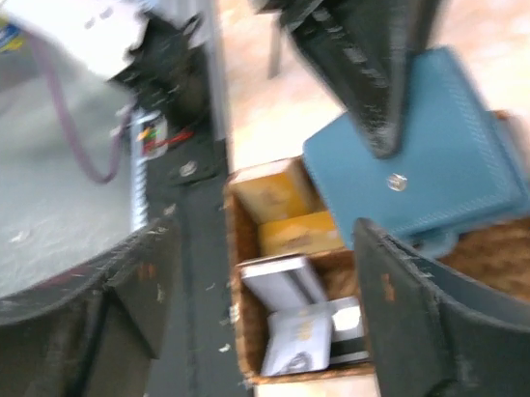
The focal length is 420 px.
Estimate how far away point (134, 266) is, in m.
0.10
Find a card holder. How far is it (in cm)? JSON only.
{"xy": [436, 191], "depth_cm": 19.8}
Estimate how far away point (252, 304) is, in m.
0.38
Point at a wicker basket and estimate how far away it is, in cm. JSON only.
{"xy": [510, 254], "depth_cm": 37.9}
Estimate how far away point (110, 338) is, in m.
0.09
